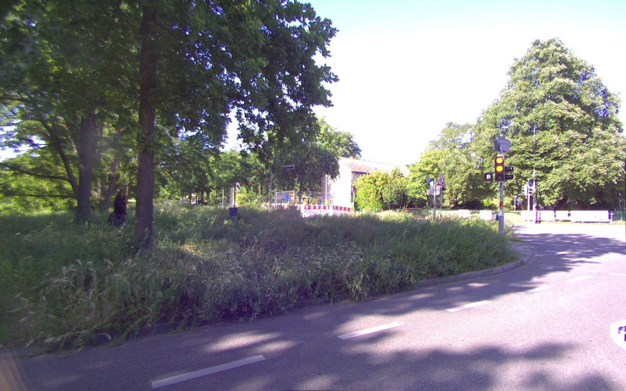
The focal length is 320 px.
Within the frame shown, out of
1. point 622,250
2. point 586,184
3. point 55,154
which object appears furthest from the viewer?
point 586,184

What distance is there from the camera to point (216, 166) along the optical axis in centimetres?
5254

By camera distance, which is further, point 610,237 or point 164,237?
point 610,237

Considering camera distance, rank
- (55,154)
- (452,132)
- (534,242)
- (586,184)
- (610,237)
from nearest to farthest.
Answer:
1. (534,242)
2. (610,237)
3. (55,154)
4. (586,184)
5. (452,132)

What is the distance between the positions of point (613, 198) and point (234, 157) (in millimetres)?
38496

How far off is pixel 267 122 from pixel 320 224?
307cm

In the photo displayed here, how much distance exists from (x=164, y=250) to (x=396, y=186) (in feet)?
139

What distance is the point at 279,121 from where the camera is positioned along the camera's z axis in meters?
6.83

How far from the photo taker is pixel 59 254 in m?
4.66

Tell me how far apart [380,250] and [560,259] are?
5.77 m

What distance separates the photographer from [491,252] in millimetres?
8495

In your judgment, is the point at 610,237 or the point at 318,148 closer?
the point at 610,237

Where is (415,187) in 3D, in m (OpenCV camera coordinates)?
(15.12, -1.55, 48.70)

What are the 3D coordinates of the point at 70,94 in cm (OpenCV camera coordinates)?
(-561, -228, 736)

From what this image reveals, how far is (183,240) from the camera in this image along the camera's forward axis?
7.14 m

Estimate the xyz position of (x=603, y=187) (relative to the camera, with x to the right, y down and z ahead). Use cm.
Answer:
(2303, -77, 2560)

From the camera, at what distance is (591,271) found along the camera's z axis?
7216mm

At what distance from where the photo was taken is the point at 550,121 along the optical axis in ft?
90.8

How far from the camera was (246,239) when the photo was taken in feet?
23.1

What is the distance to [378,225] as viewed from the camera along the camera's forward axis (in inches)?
369

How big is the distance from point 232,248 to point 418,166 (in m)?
37.5

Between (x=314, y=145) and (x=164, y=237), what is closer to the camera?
(x=164, y=237)

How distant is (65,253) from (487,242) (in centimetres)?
869
